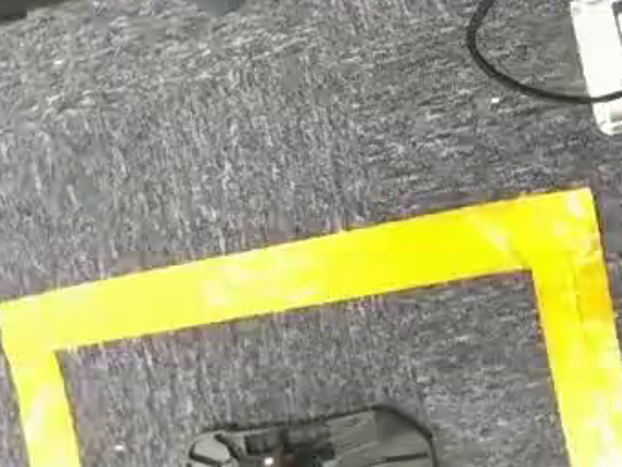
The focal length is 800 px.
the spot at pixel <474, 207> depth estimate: 0.539 meters
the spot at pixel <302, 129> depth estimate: 0.567 meters
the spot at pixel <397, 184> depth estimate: 0.552 meters
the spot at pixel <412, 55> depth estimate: 0.536 meters
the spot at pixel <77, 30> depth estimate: 0.611 meters
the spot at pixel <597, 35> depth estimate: 0.500 meters
